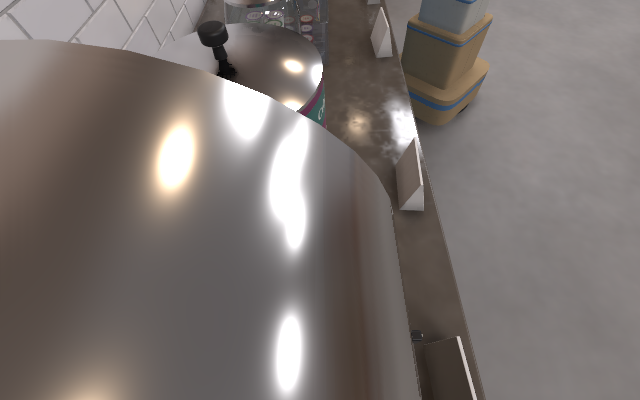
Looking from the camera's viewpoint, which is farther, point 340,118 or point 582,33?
point 582,33

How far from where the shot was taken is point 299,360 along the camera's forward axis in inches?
3.74

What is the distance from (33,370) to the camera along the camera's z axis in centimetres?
6.6

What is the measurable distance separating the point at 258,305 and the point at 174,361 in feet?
0.089

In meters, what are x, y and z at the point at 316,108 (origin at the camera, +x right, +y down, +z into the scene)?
(-0.004, -0.105, 0.332)

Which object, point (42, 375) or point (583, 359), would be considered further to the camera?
point (583, 359)

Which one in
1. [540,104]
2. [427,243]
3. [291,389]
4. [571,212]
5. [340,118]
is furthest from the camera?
[540,104]

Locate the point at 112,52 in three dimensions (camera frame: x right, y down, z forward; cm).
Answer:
(-8.9, -6.3, 12.3)

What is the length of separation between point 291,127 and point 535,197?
68.02 inches

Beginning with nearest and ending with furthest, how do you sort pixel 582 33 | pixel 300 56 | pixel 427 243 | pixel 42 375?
pixel 42 375, pixel 300 56, pixel 427 243, pixel 582 33

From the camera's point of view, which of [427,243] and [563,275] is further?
[563,275]

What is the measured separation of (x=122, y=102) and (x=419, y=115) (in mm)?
1865

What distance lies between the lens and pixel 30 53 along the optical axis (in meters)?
0.116

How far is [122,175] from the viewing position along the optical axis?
96mm

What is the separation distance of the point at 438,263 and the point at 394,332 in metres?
0.357

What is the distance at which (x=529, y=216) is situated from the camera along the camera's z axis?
141.5 centimetres

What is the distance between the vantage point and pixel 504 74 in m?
2.010

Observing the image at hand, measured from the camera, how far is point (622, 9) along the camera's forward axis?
2.378 meters

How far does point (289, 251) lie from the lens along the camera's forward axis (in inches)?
4.39

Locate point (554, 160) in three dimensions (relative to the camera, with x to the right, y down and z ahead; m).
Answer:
(1.287, -0.217, 1.589)

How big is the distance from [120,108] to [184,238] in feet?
0.193

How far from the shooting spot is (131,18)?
2.039 feet

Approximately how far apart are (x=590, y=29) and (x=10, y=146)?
3346 millimetres
